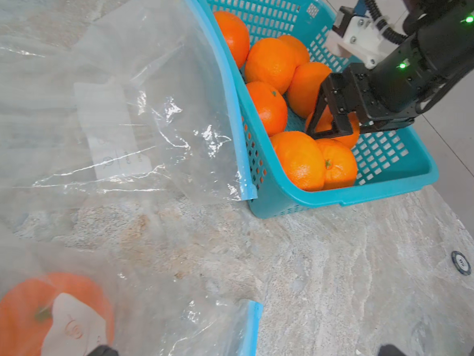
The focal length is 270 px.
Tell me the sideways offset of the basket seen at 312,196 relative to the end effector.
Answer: 5.4 centimeters right
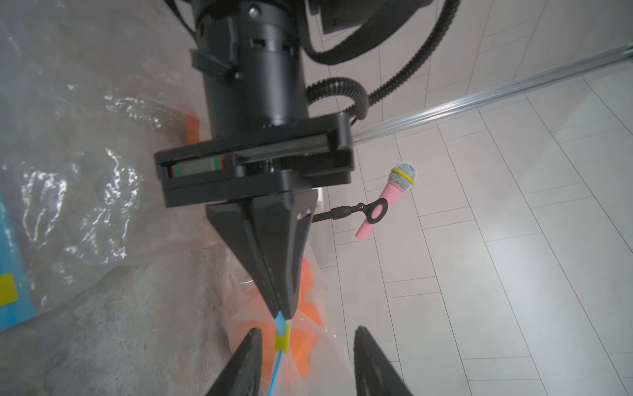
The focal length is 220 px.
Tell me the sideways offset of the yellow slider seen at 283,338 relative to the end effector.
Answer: 1.8 centimeters left
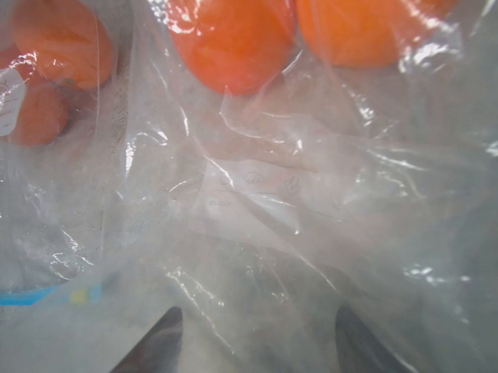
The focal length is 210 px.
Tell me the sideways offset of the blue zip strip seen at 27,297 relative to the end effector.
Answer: 21.2 centimeters left
